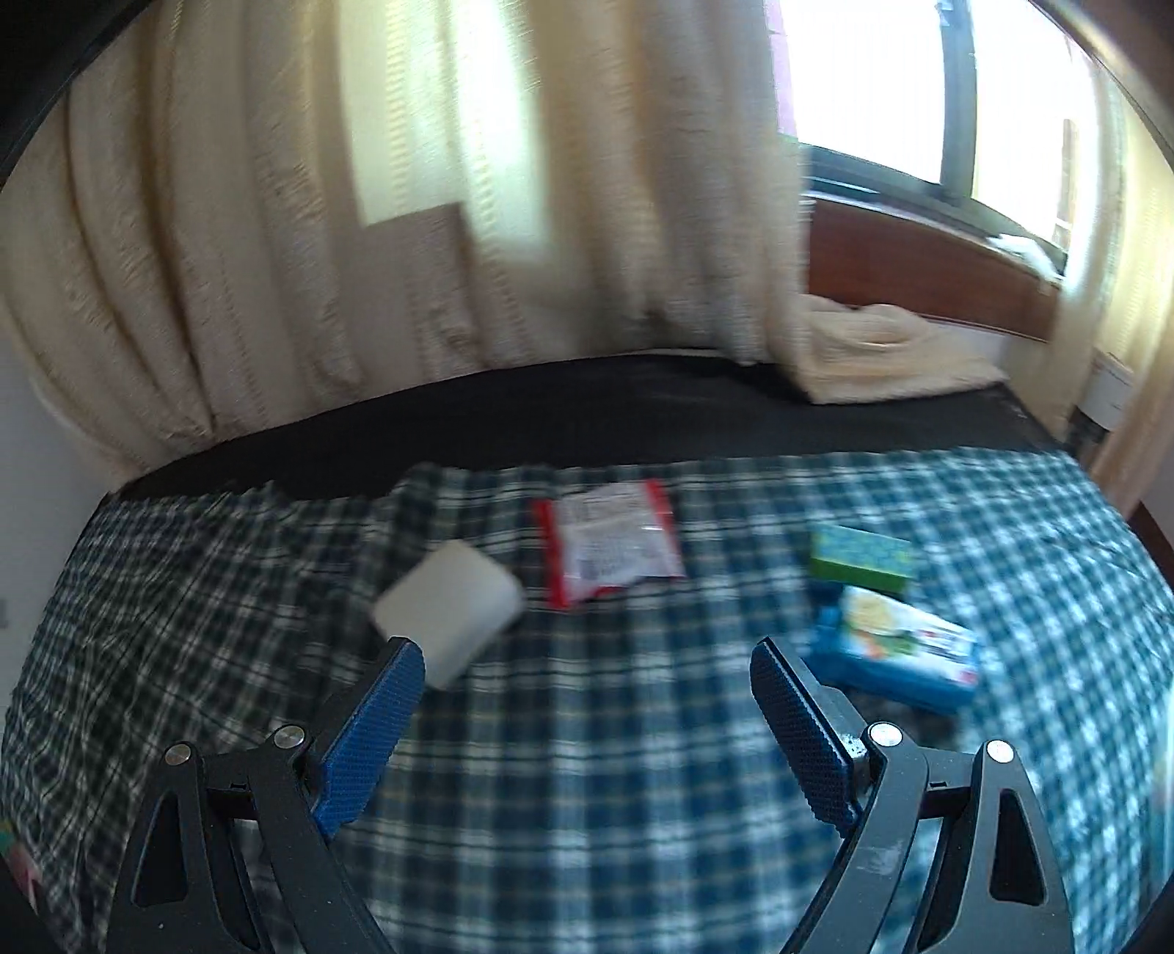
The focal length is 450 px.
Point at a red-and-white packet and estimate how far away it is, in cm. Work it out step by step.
Pixel: (609, 538)
Edge pixels: (546, 555), (673, 526)
Size in pixels = sqrt((673 - 546)^2 + (555 - 526)^2) = 130 px
True size: about 6.6 cm
Depth = focal length * true size / size in pixels = 450 * 6.6 / 130 = 22.8 cm
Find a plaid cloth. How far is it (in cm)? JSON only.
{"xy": [601, 789], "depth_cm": 15.6}
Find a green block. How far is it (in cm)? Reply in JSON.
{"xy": [845, 555], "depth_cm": 21.2}
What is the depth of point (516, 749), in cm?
16.9
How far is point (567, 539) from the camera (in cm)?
21.7
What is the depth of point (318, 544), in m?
0.259
